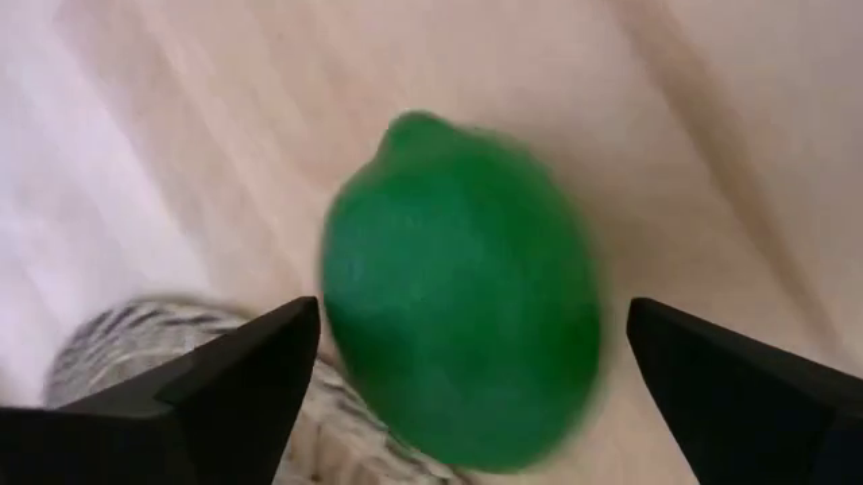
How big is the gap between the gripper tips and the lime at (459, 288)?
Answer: 0.025 m
